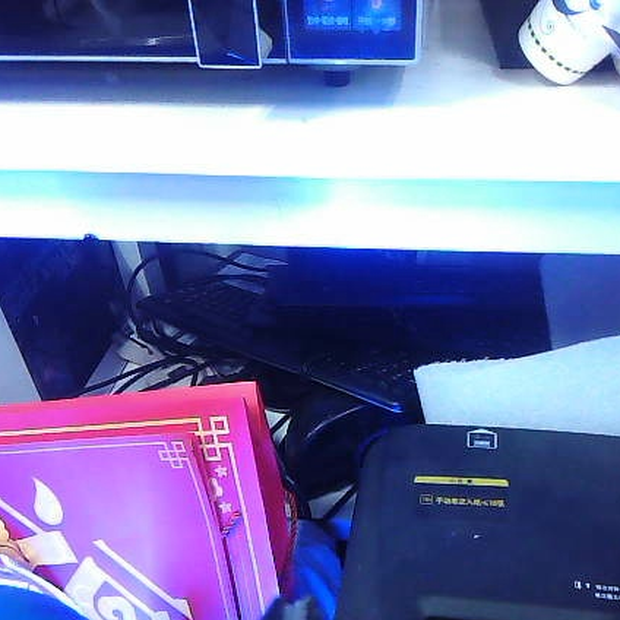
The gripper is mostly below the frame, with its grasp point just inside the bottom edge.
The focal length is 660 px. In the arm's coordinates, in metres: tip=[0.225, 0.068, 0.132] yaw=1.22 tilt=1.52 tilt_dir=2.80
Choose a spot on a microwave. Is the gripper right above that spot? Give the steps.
Microwave: pixel (100, 27)
Where the gripper would land: below the image
Offset right in the image ≈ -0.163 m
Offset up in the image ≈ 0.407 m
Image right, in the arm's axes = (cos(yaw), sin(yaw)) = (cos(1.22), sin(1.22)) = (0.344, 0.939)
Image up, in the arm's axes = (-sin(yaw), cos(yaw)) = (-0.939, 0.344)
Move = offset right × image right + offset up × image up = -0.163 × (0.344, 0.939) + 0.407 × (-0.939, 0.344) = (-0.438, -0.013) m
New position = tip + move = (0.225, 0.068) + (-0.438, -0.013) = (-0.213, 0.055) m
Length of the move = √((-0.438)² + (-0.013)²) = 0.438 m
Lined up (within 0.02 m)? 0.438 ≥ 0.02, so no
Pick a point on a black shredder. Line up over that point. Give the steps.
Black shredder: pixel (581, 572)
Where the gripper would land: below the image
Offset right in the image ≈ 0.131 m
Offset up in the image ≈ 0.202 m
Image right, in the arm's axes = (cos(yaw), sin(yaw)) = (cos(1.22), sin(1.22)) = (0.344, 0.939)
Image up, in the arm's axes = (-sin(yaw), cos(yaw)) = (-0.939, 0.344)
Move = offset right × image right + offset up × image up = 0.131 × (0.344, 0.939) + 0.202 × (-0.939, 0.344) = (-0.145, 0.192) m
New position = tip + move = (0.225, 0.068) + (-0.145, 0.192) = (0.080, 0.260) m
Length of the move = √((-0.145)² + 0.192²) = 0.241 m
Lined up before the move (within 0.02 m)? 0.241 ≥ 0.02, so no
